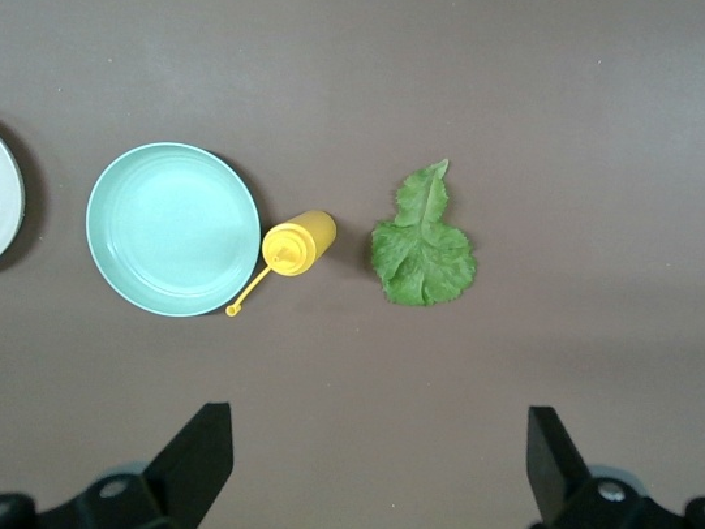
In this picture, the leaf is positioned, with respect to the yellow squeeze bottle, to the right.
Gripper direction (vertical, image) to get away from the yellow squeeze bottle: down.
